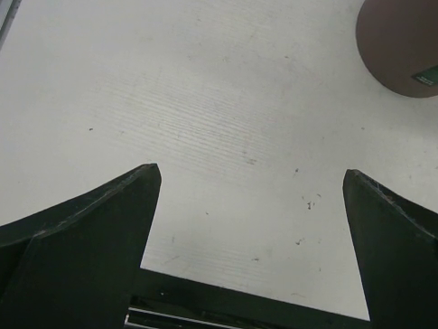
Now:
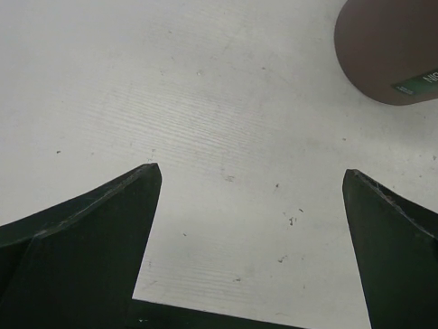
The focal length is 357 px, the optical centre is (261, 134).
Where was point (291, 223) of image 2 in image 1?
[309, 207]
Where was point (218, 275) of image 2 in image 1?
[237, 253]
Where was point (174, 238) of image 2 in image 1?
[197, 216]
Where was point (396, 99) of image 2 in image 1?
[416, 91]
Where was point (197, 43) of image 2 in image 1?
[224, 31]
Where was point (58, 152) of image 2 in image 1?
[90, 129]
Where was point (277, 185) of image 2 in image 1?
[297, 170]
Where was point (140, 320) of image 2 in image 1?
[161, 293]
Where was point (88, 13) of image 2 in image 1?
out of view
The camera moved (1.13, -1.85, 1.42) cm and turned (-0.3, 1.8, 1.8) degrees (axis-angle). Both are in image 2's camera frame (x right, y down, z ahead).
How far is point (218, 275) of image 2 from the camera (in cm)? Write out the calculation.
Same point in image 1: (237, 253)
Lens distortion: small
Without the rotation = (237, 253) rotated by (0.3, -1.8, -1.8) degrees = (229, 252)
Shift in y = 252 − 275 = -23 px
Pixels from centre = 252 − 134 = 118 px
Depth = (focal length × move down − pixels from centre × move ahead) / shift = (357 × (-1.85) − 118 × 1.42) / (-23) = (-660.45 − 167.56) / (-23) = -828.01 / (-23) = 36.0 cm
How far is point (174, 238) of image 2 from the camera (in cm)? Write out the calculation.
Same point in image 1: (197, 216)
Lens distortion: small
Without the rotation = (197, 216) rotated by (0.3, -1.8, -1.8) degrees = (188, 217)
Shift in y = 217 − 238 = -21 px
Pixels from centre = 217 − 134 = 83 px
Depth = (focal length × move down − pixels from centre × move ahead) / shift = (357 × (-1.85) − 83 × 1.42) / (-21) = (-660.45 − 117.86) / (-21) = -778.31 / (-21) = 37.1 cm
